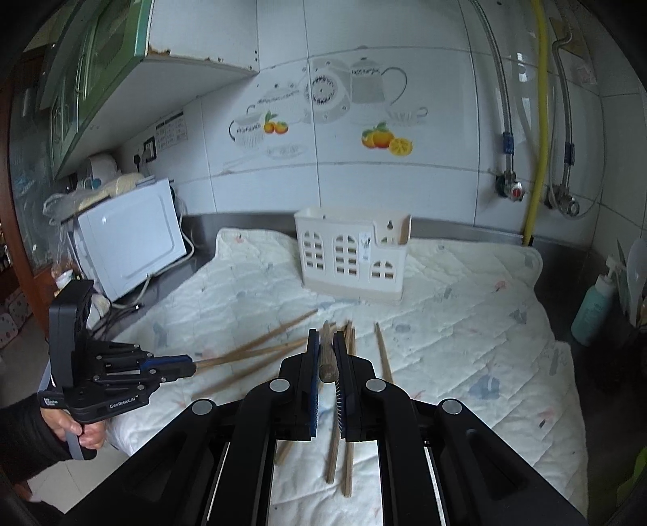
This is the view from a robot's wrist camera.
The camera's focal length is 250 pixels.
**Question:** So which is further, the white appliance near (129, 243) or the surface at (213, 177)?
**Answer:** surface at (213, 177)

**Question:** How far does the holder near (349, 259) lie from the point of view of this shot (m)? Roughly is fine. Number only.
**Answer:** 0.41

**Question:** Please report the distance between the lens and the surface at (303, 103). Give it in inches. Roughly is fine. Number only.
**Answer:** 17

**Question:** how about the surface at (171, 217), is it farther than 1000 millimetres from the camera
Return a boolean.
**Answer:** False

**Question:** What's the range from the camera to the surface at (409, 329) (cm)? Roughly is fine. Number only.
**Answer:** 36

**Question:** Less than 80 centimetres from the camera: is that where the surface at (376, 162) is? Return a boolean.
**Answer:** True

